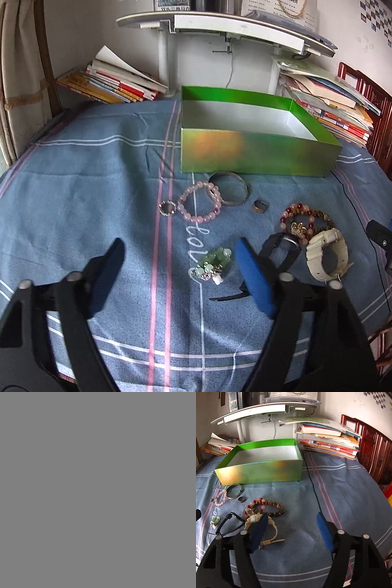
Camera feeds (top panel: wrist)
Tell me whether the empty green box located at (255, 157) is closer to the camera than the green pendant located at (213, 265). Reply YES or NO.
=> NO
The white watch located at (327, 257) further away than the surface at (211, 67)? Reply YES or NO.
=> NO
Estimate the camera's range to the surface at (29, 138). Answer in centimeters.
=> 29.7
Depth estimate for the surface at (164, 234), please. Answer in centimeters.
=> 20.1
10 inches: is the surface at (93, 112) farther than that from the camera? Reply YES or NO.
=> YES
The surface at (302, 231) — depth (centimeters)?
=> 19.7
